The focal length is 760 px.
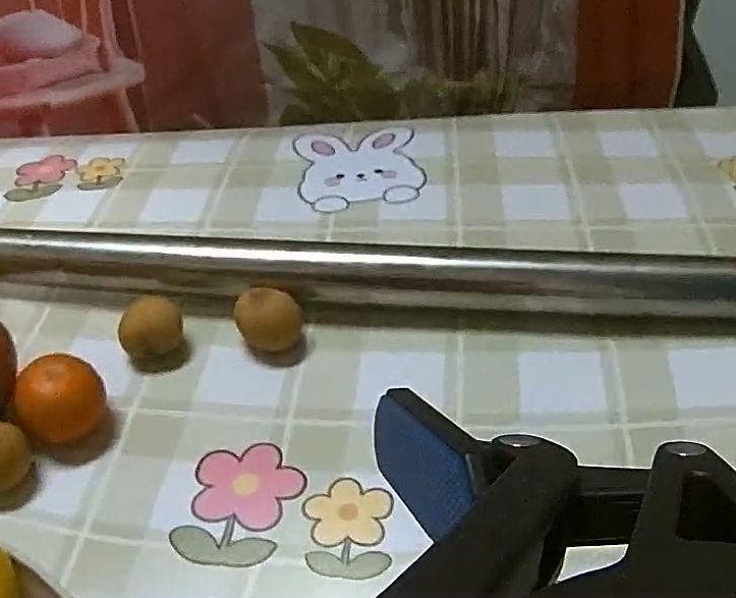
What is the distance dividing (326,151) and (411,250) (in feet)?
0.488

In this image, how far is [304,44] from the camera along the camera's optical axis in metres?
0.669

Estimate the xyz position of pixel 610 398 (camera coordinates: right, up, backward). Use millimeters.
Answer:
(104, -43, -312)

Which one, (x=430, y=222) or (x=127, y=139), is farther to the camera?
(x=127, y=139)

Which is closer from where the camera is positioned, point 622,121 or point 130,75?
point 622,121

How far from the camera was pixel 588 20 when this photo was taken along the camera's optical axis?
65.4 cm

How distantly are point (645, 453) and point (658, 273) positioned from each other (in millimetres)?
83

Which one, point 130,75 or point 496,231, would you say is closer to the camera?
point 496,231

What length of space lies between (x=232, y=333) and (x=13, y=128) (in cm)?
49.9

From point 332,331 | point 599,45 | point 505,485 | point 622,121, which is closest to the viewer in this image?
point 505,485

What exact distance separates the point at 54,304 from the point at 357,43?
414 millimetres

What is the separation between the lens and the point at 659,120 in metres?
0.481

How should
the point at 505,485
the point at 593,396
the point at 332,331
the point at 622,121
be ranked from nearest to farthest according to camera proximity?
1. the point at 505,485
2. the point at 593,396
3. the point at 332,331
4. the point at 622,121

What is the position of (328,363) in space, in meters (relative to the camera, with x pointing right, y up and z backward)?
(-0.017, -0.028, -0.335)

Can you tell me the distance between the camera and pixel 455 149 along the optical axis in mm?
464

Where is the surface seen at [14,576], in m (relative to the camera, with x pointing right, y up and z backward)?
(-0.109, -0.093, -0.217)

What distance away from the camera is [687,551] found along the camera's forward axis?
73 millimetres

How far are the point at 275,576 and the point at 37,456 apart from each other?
0.116m

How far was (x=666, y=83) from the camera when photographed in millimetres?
701

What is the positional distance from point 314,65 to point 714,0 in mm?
592

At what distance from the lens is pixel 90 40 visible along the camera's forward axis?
655mm

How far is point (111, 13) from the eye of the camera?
2.102 ft

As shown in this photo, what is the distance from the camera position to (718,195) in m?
0.416
